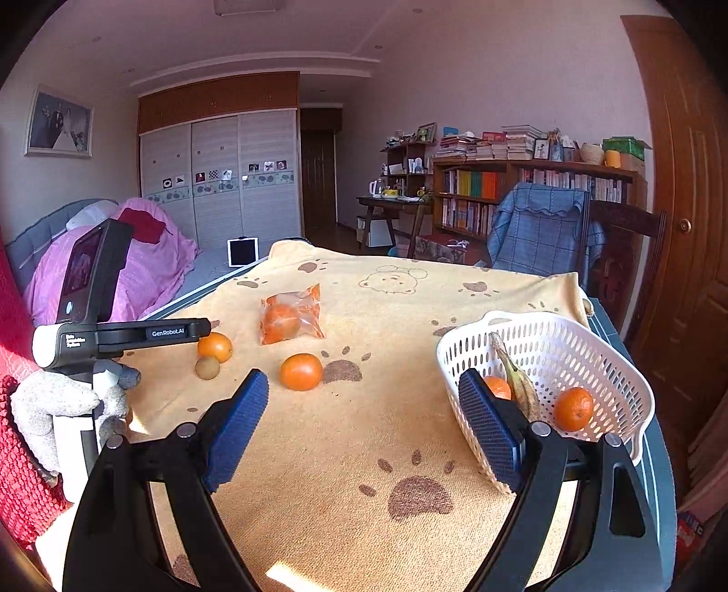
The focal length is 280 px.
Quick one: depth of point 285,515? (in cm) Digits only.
15
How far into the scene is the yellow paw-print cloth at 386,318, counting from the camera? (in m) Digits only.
0.38
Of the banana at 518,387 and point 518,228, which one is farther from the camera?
point 518,228
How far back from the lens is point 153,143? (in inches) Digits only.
104
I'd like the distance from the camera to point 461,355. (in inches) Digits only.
9
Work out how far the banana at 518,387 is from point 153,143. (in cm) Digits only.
451
